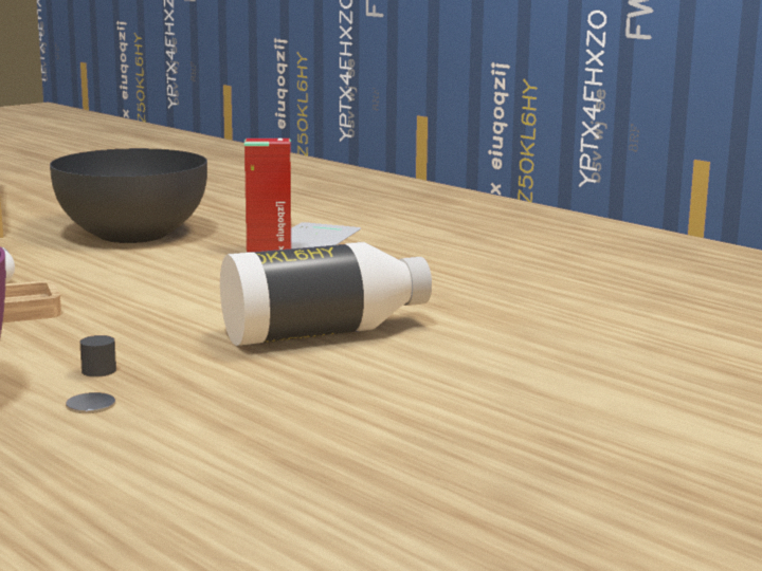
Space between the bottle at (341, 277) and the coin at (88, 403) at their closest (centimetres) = 9
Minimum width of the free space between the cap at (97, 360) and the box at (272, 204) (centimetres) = 24
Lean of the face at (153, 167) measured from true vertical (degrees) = 8
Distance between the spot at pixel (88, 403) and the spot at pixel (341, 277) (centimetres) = 17
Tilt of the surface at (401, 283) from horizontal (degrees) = 78
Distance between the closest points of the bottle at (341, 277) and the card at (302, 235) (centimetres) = 16
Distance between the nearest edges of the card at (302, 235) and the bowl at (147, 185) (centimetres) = 6
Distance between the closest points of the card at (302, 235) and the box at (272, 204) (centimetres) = 1
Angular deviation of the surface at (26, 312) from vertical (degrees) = 0
